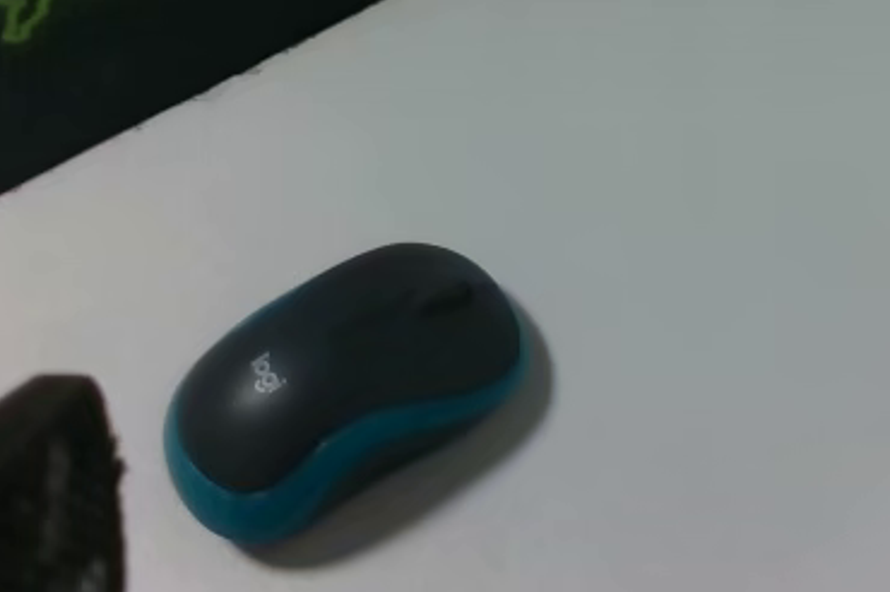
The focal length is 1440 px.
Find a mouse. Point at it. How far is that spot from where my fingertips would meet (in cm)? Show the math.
Where the fingertips would meet: pixel (672, 477), depth: about 12.0 cm
Mouse: pixel (352, 417), depth: about 36.8 cm
Ahead = object depth - fingertip depth = 36.8 - 12.0 = 24.8 cm
Right of the fingertips: about -7.1 cm
Down from the fingertips: about 4.8 cm
Distance = sqrt(ahead^2 + right^2 + down^2) = sqrt(24.8^2 + (-7.1)^2 + 4.8^2) = 26.2 cm
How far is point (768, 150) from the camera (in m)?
0.449
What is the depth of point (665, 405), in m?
0.399
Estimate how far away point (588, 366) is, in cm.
40.8
